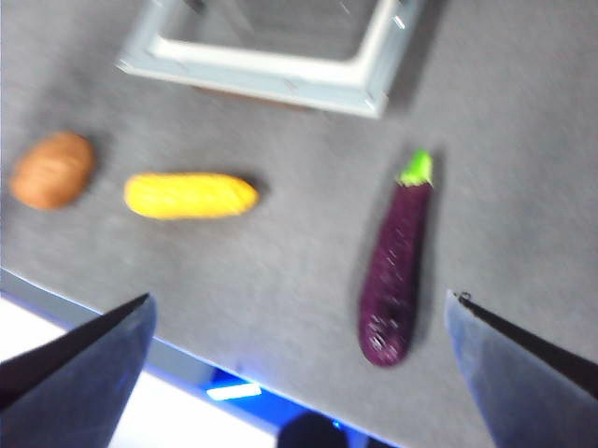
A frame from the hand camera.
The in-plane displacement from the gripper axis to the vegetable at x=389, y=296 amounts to 6.2 cm right and 9.4 cm down.
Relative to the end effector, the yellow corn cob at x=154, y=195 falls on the left.
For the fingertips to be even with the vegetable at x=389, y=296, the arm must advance 15.9 cm.
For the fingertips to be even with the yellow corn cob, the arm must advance 26.3 cm.
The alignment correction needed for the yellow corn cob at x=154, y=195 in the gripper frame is 14.1 cm left and 4.7 cm down.
